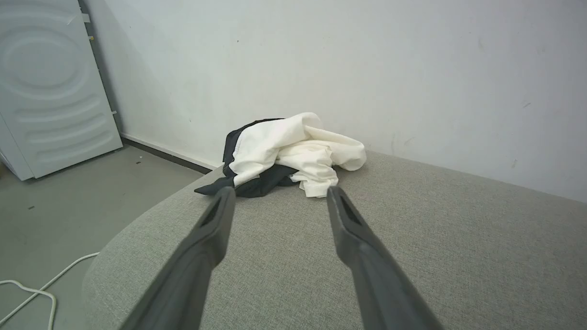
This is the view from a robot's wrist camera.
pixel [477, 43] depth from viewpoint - 46.7cm
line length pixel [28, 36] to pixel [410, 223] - 154.3cm
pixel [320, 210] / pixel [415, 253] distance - 12.1cm
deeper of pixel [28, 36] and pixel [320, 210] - pixel [28, 36]
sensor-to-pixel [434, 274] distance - 23.9cm
